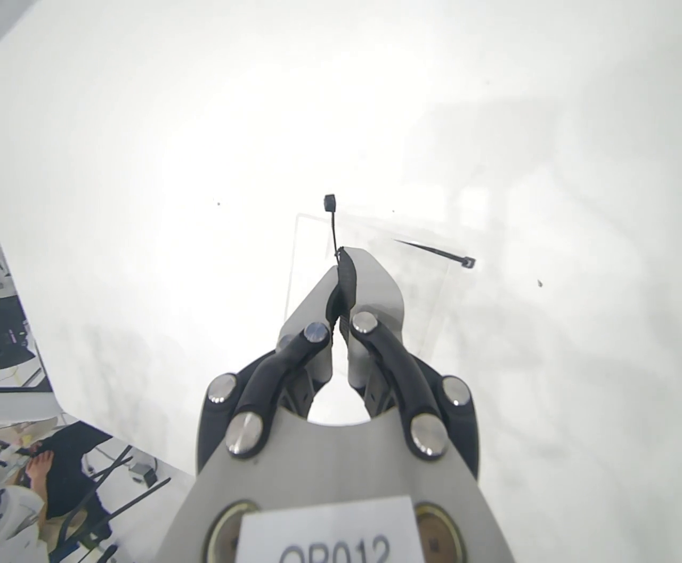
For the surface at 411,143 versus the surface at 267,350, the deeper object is the surface at 267,350.
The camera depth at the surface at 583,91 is 112mm.
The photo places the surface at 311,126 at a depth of 162mm.
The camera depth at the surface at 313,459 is 61mm.
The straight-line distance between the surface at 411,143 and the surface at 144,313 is 356mm.
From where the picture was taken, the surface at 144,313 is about 297mm away.
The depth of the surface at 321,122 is 160mm.
